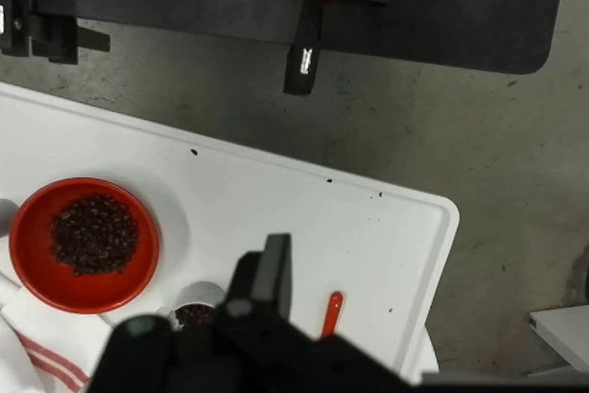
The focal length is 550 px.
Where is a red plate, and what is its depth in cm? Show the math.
Position in the image: (91, 294)
Endpoints: (9, 245), (158, 245)
Apparent size = 158 - 9 = 149 px
Actual size ≈ 16.8 cm
Depth = focal length · actual size / apparent size = 550 · 16.8 / 149 = 62.0 cm
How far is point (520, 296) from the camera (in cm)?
168.2
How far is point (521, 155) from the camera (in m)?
1.579
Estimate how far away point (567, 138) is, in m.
1.583
